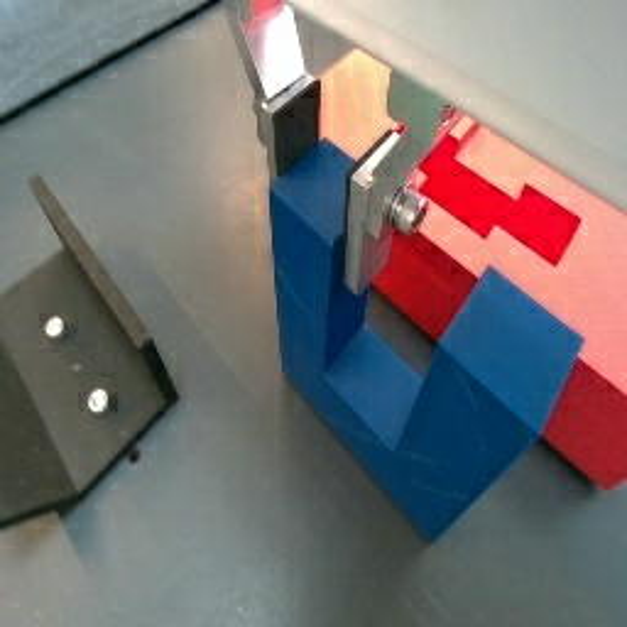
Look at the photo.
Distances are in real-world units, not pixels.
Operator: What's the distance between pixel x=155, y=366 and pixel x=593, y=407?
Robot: approximately 20.0 cm
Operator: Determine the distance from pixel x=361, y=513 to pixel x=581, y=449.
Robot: approximately 10.7 cm
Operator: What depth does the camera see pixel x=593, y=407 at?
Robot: approximately 16.5 cm
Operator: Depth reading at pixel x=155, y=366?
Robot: approximately 18.5 cm
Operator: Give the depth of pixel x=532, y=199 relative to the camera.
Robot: approximately 20.9 cm
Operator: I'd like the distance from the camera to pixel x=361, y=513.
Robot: approximately 18.5 cm
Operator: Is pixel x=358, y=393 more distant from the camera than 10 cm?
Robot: yes
